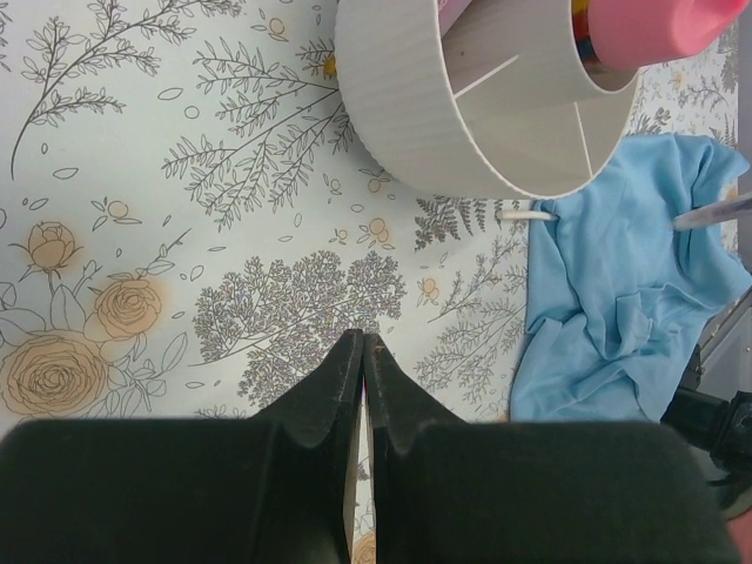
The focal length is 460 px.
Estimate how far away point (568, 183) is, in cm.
23.2
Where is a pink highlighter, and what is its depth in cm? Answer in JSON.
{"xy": [636, 34], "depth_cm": 15.9}
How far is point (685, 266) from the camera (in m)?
0.482
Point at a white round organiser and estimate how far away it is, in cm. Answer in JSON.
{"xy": [495, 112], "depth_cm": 23.1}
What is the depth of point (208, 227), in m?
0.223
